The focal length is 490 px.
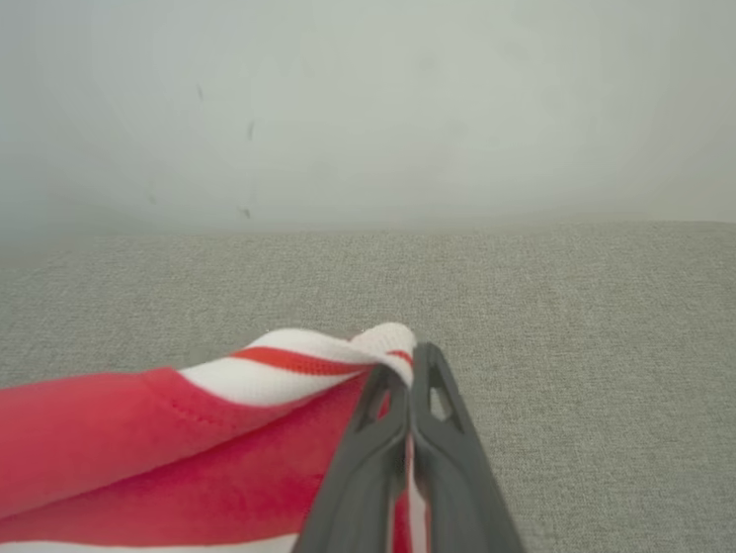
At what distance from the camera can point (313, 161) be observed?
18.04 inches

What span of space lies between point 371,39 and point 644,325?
283 millimetres

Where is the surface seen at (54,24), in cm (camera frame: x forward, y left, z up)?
(39.3, 23.3, 18.8)

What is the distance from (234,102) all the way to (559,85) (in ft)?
0.874

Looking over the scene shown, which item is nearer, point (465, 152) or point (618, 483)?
point (618, 483)

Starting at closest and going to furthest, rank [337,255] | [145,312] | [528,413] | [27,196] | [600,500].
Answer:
[600,500] → [528,413] → [145,312] → [337,255] → [27,196]

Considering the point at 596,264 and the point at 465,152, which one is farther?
the point at 465,152

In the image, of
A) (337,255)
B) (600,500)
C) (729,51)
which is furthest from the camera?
(729,51)

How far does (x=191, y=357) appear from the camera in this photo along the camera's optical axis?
0.825ft

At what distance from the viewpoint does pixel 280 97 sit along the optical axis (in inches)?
16.48

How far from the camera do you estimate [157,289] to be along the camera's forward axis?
297 mm

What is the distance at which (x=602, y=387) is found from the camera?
21.9cm

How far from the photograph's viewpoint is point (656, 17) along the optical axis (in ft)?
1.124

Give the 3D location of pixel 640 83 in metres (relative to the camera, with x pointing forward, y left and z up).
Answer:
(0.377, -0.219, 0.156)

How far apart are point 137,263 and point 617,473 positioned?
29.3 centimetres

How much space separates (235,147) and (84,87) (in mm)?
123

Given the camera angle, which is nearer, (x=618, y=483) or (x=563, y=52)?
(x=618, y=483)

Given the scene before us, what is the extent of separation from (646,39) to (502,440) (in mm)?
330

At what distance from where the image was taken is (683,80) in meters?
0.371

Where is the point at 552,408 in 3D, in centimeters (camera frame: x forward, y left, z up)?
(21.3, -8.5, -6.0)

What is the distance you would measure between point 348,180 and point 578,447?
0.334 m

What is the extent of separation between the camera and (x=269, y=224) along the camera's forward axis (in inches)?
20.24

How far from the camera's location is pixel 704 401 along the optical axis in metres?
0.211
